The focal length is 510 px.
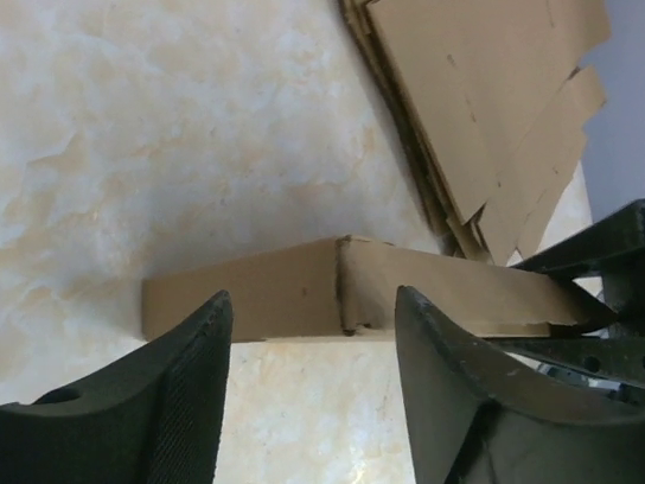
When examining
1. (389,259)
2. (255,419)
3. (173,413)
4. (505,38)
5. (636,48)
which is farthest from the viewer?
(636,48)

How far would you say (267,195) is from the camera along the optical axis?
30.8 centimetres

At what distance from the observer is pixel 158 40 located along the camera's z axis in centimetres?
26.3

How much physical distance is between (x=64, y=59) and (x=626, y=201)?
0.724 metres

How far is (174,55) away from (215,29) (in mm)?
34

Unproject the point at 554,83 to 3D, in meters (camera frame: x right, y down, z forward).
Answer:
(0.258, -0.177, 0.567)

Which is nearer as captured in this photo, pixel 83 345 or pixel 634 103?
pixel 83 345

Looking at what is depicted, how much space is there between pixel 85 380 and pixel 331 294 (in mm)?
92

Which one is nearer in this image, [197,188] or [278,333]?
[278,333]

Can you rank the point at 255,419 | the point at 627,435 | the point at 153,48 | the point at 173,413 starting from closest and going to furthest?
the point at 627,435 < the point at 173,413 < the point at 153,48 < the point at 255,419

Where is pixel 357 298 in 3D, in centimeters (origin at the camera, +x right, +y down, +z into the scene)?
(1.1, 1.7, 15.8)

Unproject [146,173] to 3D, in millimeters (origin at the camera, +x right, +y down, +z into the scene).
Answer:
(-88, -34, 255)

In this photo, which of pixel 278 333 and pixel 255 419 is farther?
pixel 255 419

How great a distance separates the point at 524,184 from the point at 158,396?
47.3 centimetres

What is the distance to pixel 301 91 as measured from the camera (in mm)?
333

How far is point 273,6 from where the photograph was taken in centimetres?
32.1

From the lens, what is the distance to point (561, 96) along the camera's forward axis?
579 millimetres

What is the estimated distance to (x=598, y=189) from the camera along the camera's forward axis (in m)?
0.731

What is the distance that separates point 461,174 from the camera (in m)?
0.401

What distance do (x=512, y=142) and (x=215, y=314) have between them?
1.379 feet

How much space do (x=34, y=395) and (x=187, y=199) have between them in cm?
11.5

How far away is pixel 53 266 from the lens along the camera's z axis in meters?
0.222

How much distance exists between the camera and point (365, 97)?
378mm
